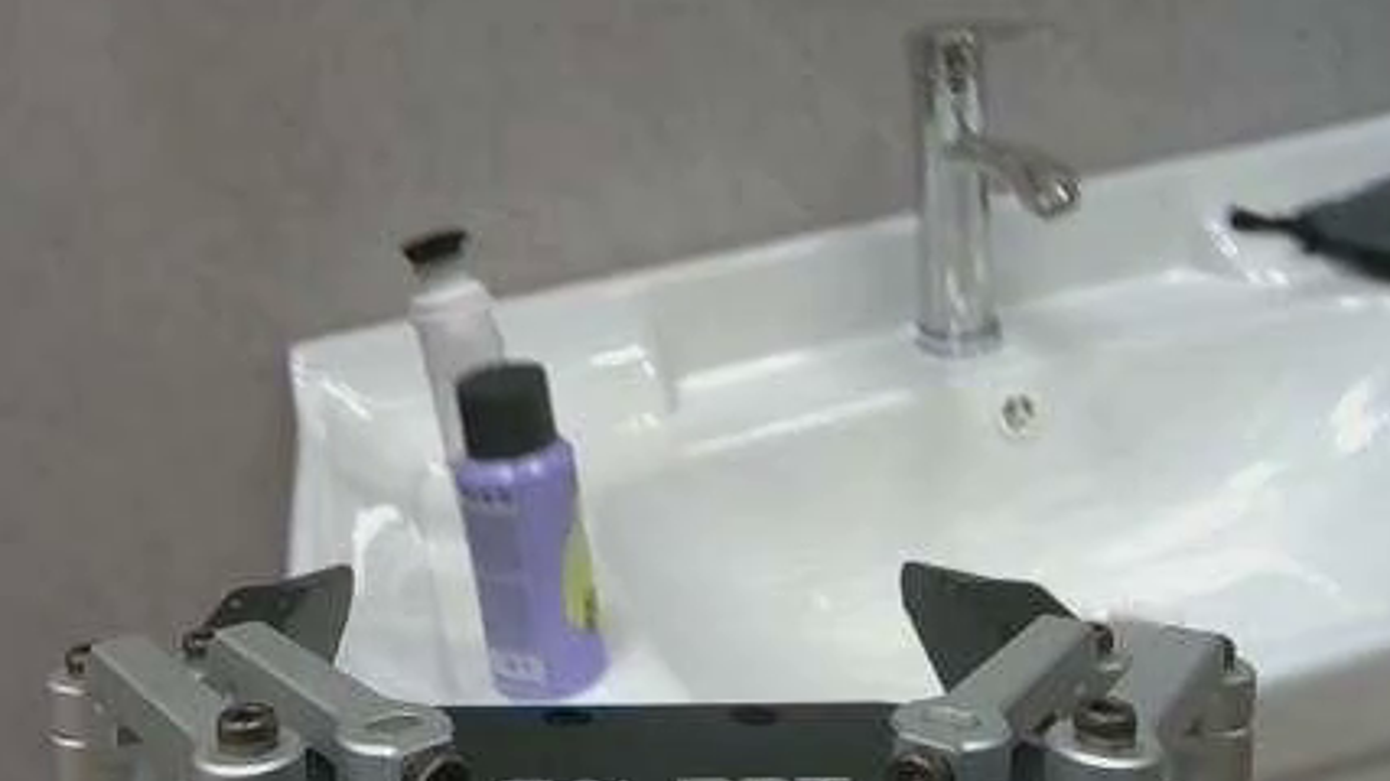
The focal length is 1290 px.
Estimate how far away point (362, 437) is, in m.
0.72
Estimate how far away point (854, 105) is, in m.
0.81
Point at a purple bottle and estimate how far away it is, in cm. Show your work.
Pixel: (519, 493)
Opposite edges: (471, 539), (580, 522)
Apparent size = sqrt((580 - 471)^2 + (539 - 522)^2) = 110 px
Real size: about 4.0 cm
Depth = focal length * real size / apparent size = 1290 * 4.0 / 110 = 46.9 cm
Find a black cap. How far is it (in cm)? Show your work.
Pixel: (506, 398)
Opposite edges: (498, 366), (514, 455)
Apparent size = sqrt((514 - 498)^2 + (455 - 366)^2) = 90 px
Real size: about 3.3 cm
Depth = focal length * real size / apparent size = 1290 * 3.3 / 90 = 47.3 cm
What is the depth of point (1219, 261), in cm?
82.4
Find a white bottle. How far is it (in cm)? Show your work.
Pixel: (454, 307)
Opposite edges: (422, 352), (498, 332)
Apparent size = sqrt((498 - 422)^2 + (352 - 332)^2) = 79 px
Real size: about 3.6 cm
Depth = focal length * real size / apparent size = 1290 * 3.6 / 79 = 58.8 cm
